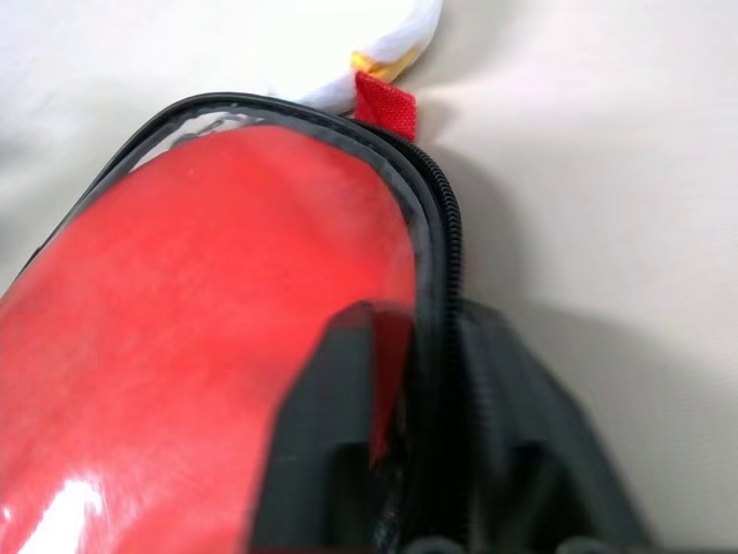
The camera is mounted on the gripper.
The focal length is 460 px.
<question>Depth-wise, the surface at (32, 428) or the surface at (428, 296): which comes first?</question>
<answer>The surface at (428, 296).</answer>
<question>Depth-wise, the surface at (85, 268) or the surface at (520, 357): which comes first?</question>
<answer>The surface at (520, 357).</answer>
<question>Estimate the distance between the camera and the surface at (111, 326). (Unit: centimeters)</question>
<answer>12.6cm.</answer>
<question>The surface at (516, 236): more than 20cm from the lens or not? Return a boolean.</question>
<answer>False</answer>
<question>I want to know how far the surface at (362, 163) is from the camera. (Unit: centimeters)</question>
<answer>11.9cm.</answer>
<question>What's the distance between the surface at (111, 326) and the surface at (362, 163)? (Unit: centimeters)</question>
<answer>8.3cm.</answer>
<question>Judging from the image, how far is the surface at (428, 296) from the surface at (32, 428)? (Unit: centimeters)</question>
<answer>11.2cm.</answer>
